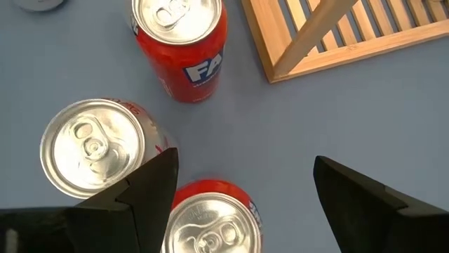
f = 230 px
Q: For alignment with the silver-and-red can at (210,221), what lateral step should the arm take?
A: 0.8 in left
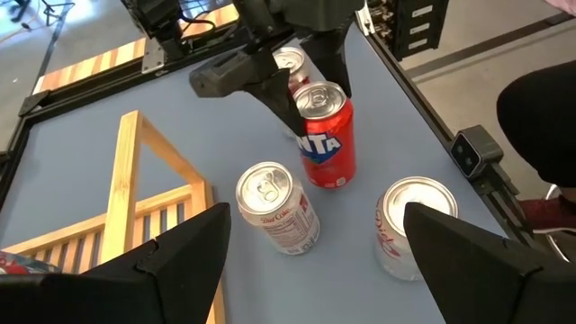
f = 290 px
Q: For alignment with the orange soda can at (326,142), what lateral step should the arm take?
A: 1.0 in right
